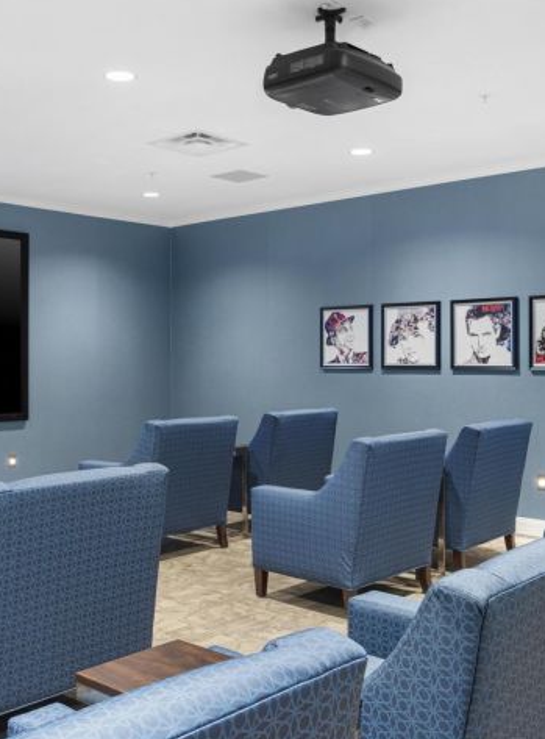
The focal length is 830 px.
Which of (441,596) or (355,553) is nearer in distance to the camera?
(441,596)

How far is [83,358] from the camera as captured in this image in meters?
6.77

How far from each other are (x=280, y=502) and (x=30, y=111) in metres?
2.27

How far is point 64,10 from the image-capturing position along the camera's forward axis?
2.86m

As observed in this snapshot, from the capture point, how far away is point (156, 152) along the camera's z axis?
4.94m

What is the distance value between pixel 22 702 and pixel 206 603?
5.14ft

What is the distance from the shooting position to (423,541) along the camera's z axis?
3.76 meters

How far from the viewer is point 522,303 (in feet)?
17.5

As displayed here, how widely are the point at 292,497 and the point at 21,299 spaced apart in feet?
11.6

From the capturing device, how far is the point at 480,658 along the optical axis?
1.17 meters

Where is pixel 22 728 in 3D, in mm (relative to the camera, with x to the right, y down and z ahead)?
(-393, 565, 1303)

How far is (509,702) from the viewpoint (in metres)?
1.26

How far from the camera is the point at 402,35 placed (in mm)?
3162

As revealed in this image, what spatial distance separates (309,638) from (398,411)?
4.95 metres

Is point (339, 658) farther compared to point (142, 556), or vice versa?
point (142, 556)

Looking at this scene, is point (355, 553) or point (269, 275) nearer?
point (355, 553)

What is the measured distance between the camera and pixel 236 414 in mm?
6924

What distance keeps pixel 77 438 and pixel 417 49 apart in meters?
4.47

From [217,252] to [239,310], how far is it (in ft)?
1.88

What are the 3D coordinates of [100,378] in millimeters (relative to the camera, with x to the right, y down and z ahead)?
(-1440, 78, 6908)

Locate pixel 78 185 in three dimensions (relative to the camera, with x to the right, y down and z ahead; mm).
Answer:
(-1383, -1316, 5858)

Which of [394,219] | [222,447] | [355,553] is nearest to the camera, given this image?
[355,553]

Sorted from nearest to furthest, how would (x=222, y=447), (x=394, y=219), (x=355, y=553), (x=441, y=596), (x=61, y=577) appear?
(x=441, y=596), (x=61, y=577), (x=355, y=553), (x=222, y=447), (x=394, y=219)
